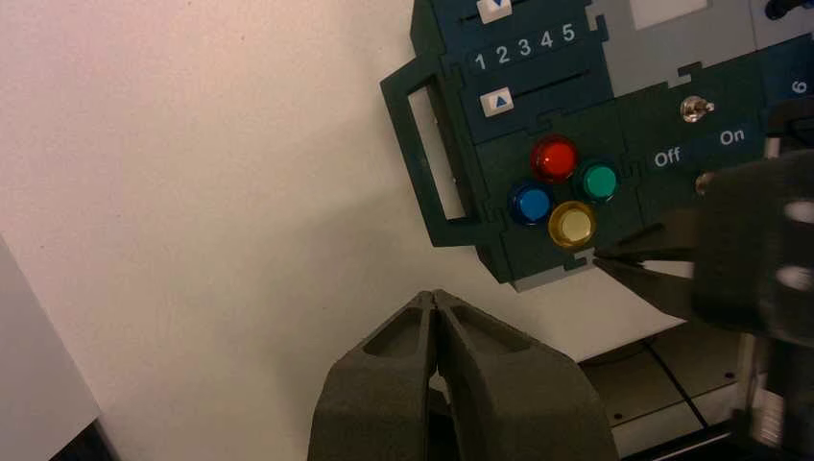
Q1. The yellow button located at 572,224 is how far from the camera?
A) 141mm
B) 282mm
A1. B

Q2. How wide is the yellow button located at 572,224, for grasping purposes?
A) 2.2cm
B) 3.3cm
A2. B

